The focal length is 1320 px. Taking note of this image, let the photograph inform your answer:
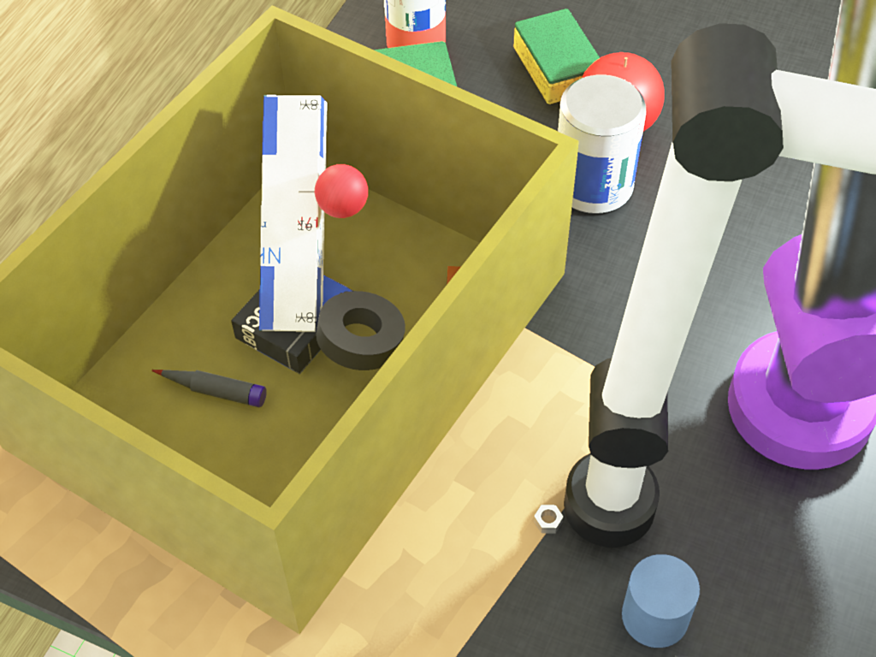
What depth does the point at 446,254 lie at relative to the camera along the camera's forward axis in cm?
118.1

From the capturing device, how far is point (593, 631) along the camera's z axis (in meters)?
0.98

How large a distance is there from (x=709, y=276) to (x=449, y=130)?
270mm

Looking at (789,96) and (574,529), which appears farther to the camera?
(574,529)

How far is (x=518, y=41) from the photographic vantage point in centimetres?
131.8

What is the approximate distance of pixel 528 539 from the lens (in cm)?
102.0

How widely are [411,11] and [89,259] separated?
16.83 inches

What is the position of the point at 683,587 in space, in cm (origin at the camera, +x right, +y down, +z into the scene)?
(17.6, 18.5, 93.9)

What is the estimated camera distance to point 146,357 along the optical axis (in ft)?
3.67

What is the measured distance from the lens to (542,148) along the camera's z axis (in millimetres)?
1044

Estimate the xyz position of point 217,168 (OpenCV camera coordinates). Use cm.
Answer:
(-19.2, -13.9, 114.7)

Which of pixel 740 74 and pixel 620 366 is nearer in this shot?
pixel 740 74

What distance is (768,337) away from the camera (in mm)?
1086

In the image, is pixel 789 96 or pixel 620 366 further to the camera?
pixel 620 366

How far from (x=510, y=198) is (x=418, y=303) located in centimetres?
12.3

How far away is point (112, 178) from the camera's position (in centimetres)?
101.9

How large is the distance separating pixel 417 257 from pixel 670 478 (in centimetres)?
30.3
